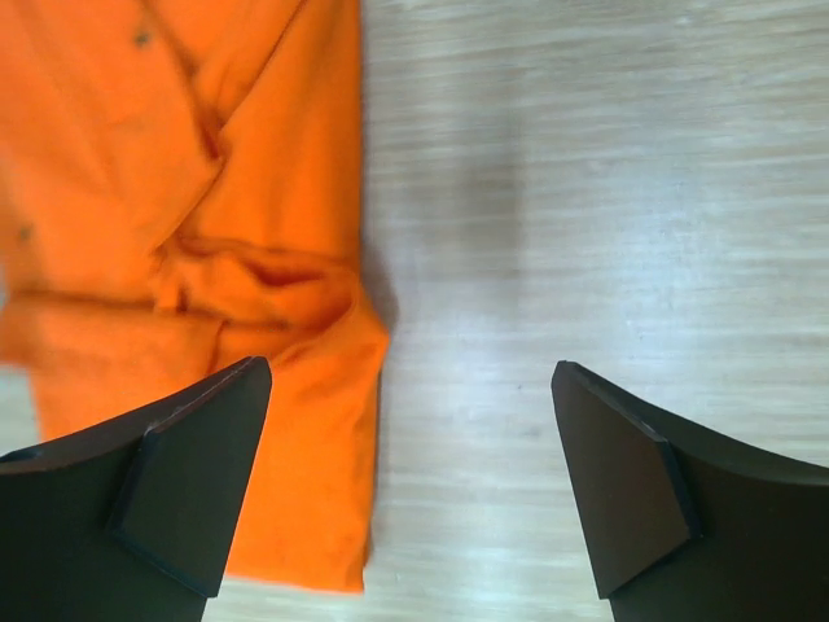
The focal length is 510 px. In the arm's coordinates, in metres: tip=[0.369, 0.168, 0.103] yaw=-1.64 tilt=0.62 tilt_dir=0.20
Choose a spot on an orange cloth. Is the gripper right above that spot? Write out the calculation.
Orange cloth: pixel (179, 165)
Where the gripper would land: (447, 298)
Error right in the image ~ -0.115 m
Error up in the image ~ 0.059 m
Image right, in the arm's axes = (cos(yaw), sin(yaw)) = (cos(-1.64), sin(-1.64)) = (-0.069, -0.998)
Image up, in the arm's axes = (-sin(yaw), cos(yaw)) = (0.998, -0.069)
Move = error right * image right + error up * image up = -0.115 * (-0.069, -0.998) + 0.059 * (0.998, -0.069) = (0.067, 0.111) m
New position = tip + move = (0.369, 0.168) + (0.067, 0.111) = (0.436, 0.279) m
Length of the move = sqrt(0.067**2 + 0.111**2) = 0.130 m
Lined up (within 0.02 m)? 0.130 >= 0.02, so no
